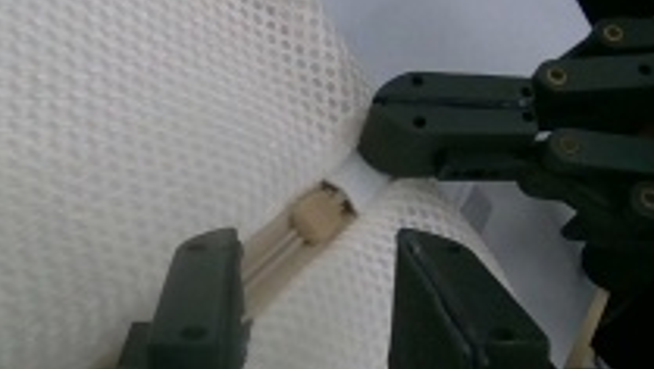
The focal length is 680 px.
[request] What's the depth of the spot at x=408, y=82 in this frame?
A. 391 mm
B. 185 mm
C. 87 mm
[reply] B. 185 mm
[request] Next, the distance between the zipper slider seen at x=323, y=211 and the spot at x=73, y=123.
A. 63 mm
B. 101 mm
[reply] A. 63 mm
[request] What distance separates the spot at x=317, y=358 from the spot at x=567, y=82?
A. 178 mm
B. 323 mm
C. 98 mm
D. 587 mm
[reply] C. 98 mm
[request] How far is the spot at x=251, y=161 away from the spot at x=183, y=192?
A. 94 mm
B. 201 mm
C. 21 mm
D. 44 mm
[reply] C. 21 mm
[request] Camera-to-spot at x=251, y=161 range?
A. 86 mm
B. 157 mm
C. 47 mm
D. 285 mm
[reply] B. 157 mm
[request] Is the spot at x=73, y=123 farther from the camera than the zipper slider seen at x=323, y=211?
A. No
B. Yes
[reply] A. No
[request] For this image, determine the depth of the spot at x=567, y=82.
A. 115 mm
B. 186 mm
[reply] B. 186 mm
